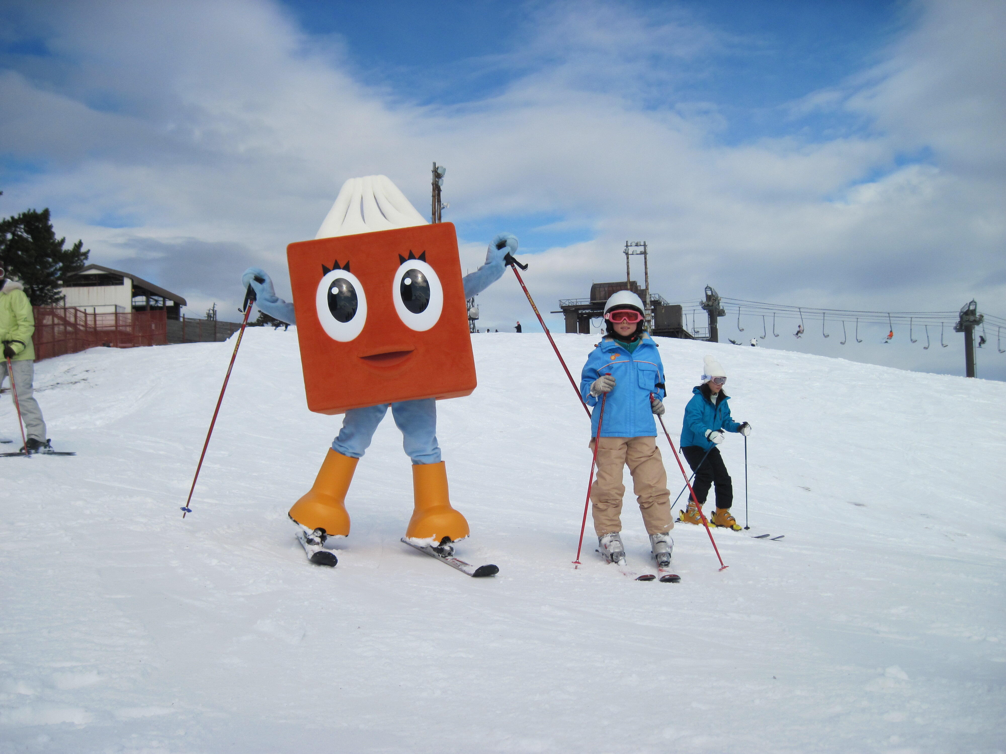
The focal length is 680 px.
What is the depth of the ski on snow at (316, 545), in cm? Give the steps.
Edges: (316, 528), (336, 565)
True size ≈ 23.0 cm
Size in pixels = √((336 - 316)² + (565 - 528)²) = 42 px
Distance = focal length × true size / size in pixels = 680 × 23.0 / 42 = 372.4 cm
